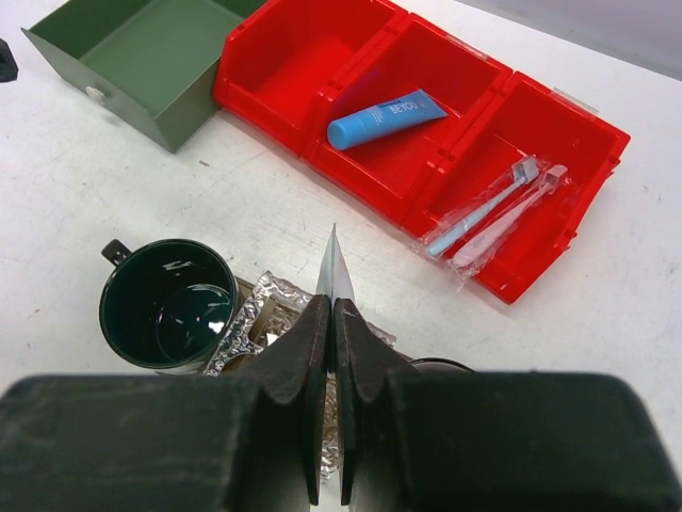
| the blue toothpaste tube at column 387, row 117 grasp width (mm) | 31 |
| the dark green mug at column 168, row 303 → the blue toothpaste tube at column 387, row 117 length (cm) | 26 |
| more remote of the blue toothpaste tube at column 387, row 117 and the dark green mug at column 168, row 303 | blue toothpaste tube |
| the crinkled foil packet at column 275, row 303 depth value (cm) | 28 |
